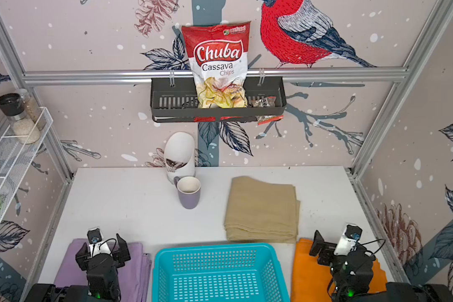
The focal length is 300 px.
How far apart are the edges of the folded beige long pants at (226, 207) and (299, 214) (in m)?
0.255
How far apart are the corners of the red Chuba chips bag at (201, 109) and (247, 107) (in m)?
0.136
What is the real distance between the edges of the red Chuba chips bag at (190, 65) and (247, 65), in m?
0.159
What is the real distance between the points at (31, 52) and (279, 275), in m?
0.977
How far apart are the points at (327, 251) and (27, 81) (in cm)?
102.4
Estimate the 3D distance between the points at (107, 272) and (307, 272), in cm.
58.7
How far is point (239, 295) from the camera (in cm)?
90.8
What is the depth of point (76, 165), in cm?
125.3
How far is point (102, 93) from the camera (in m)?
1.033
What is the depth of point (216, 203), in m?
1.122
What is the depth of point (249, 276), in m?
0.948
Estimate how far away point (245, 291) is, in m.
0.913
